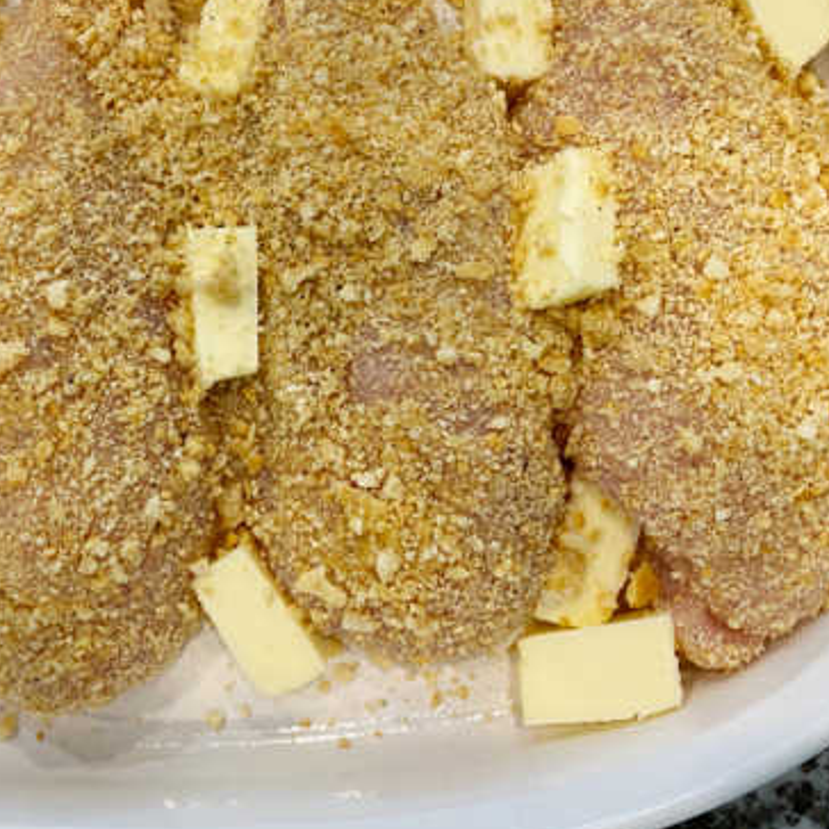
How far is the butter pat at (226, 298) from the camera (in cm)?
29.4
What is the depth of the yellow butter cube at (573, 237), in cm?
29.0
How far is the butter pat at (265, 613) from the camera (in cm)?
30.9
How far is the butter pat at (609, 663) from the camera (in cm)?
30.7
